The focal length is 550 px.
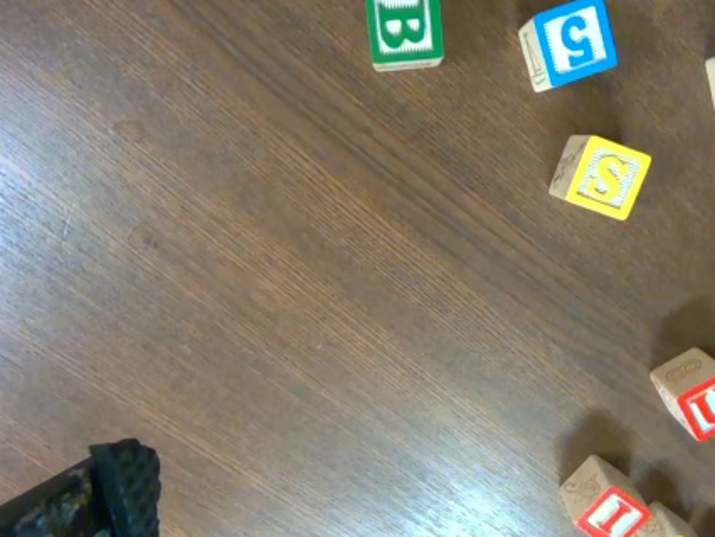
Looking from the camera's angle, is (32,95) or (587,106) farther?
(32,95)

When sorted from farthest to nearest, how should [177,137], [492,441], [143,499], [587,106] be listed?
[492,441] → [177,137] → [587,106] → [143,499]

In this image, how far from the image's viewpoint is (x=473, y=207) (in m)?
0.267

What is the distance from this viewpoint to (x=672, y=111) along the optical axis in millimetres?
248

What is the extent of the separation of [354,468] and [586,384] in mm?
137

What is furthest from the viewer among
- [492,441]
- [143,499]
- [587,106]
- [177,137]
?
[492,441]

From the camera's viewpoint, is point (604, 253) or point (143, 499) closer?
point (143, 499)

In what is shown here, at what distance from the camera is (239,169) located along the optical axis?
0.273m

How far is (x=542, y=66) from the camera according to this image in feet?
0.742

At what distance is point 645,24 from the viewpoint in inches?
9.45

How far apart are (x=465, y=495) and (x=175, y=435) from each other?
0.164 meters

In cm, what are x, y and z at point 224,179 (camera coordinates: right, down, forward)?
(-6.3, -4.3, 27.5)

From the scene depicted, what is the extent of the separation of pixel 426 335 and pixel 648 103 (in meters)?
0.159

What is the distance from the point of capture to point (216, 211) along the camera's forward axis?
27.9cm

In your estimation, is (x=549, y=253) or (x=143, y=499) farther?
(x=549, y=253)

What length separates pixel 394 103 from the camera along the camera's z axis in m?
0.259

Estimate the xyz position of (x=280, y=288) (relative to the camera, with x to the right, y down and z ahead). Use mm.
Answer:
(-38, 10, 286)

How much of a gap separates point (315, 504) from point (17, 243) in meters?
0.206

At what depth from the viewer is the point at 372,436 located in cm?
30.2

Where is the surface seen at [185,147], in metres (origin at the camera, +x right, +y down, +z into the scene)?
(-0.080, -0.058, 0.273)

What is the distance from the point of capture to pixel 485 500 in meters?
0.306

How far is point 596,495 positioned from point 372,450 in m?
0.122

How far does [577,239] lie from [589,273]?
1.9cm
